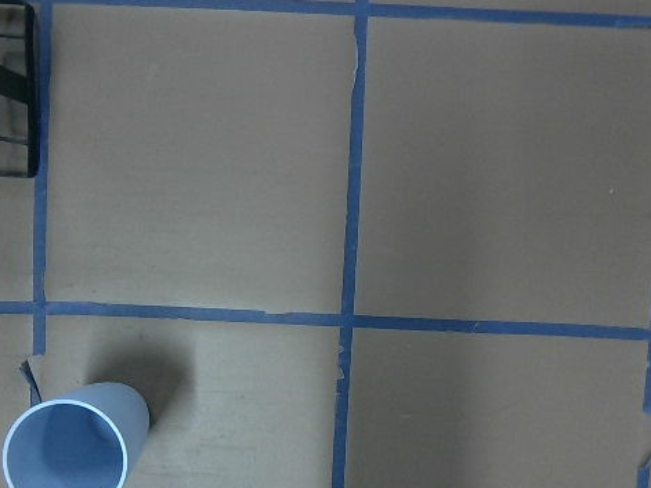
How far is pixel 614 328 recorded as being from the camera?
0.506 meters

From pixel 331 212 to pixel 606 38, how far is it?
24.7cm

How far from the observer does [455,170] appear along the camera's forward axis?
1.647 ft

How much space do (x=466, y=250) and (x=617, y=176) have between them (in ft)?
0.421

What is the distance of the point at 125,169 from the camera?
495 millimetres

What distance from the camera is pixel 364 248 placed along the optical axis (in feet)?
1.643

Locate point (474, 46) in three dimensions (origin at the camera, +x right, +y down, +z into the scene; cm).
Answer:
(11.3, -15.0, 50.1)

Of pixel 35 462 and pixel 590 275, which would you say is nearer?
pixel 35 462

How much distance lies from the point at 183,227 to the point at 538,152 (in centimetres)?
28.0

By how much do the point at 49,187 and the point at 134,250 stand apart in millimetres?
82

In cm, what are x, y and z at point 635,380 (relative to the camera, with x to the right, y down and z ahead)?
(24.3, 10.8, 50.7)

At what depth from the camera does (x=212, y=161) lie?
1.631 feet

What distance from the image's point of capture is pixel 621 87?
19.85 inches

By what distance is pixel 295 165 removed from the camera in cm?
49.9

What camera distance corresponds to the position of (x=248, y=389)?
1.640 feet

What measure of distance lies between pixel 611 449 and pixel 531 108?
0.275 m

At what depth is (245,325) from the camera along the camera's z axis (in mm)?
499

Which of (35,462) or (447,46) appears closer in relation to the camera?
(35,462)

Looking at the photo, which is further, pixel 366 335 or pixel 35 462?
pixel 366 335

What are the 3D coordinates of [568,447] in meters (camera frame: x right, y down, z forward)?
(0.192, 0.161, 0.506)

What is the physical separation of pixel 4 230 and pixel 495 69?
1.308ft
